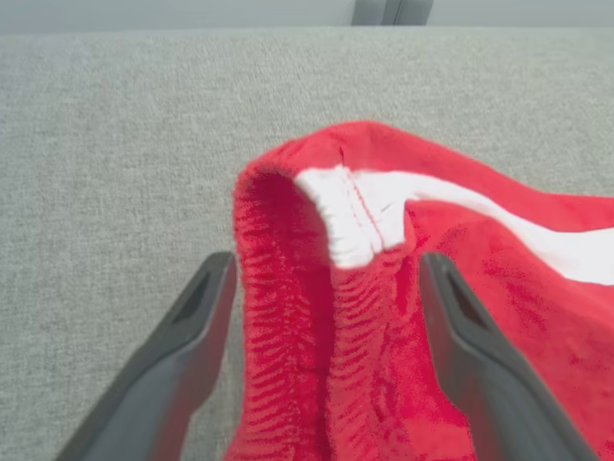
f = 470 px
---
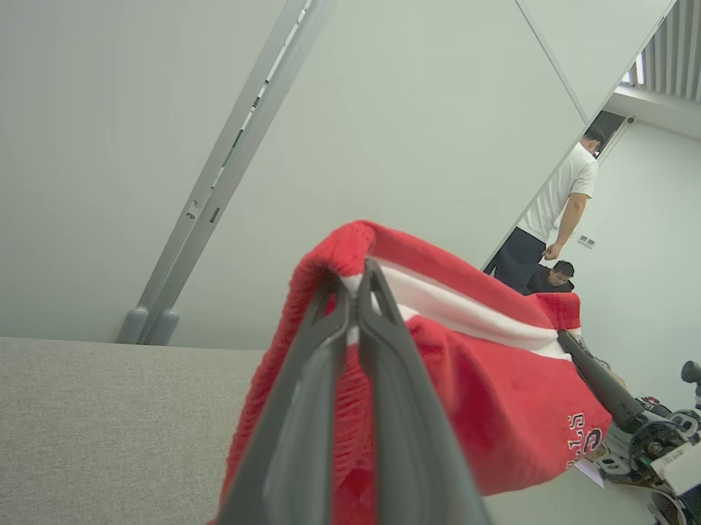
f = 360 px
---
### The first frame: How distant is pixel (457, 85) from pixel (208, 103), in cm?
The estimated distance from pixel (457, 85) to pixel (208, 103) is 14.9 cm.

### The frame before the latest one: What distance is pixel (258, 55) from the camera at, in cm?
The distance between the lens and pixel (258, 55) is 27.8 cm.

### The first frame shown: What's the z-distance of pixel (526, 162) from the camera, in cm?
Judging by eye, pixel (526, 162) is 24.4 cm from the camera.

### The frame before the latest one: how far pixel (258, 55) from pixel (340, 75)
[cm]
The actual distance between pixel (258, 55) and pixel (340, 75) is close to 5.0 cm.

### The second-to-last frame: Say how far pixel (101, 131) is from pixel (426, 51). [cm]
Going straight from pixel (101, 131) to pixel (426, 51) covers 20.7 cm.

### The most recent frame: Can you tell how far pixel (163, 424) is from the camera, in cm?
The camera sees pixel (163, 424) at a depth of 39.0 cm.

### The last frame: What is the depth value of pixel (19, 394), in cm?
The picture puts pixel (19, 394) at a depth of 32.7 cm.

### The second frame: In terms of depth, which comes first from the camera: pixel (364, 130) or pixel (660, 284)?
Checking pixel (364, 130) against pixel (660, 284), the one with less depth is pixel (364, 130).

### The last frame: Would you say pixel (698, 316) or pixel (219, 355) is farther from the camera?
Of pixel (698, 316) and pixel (219, 355), the more remote from the camera is pixel (698, 316).

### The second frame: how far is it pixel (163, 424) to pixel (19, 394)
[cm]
The distance separating pixel (163, 424) and pixel (19, 394) is roughly 14.1 cm.

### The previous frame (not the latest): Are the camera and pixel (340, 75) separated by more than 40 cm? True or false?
False

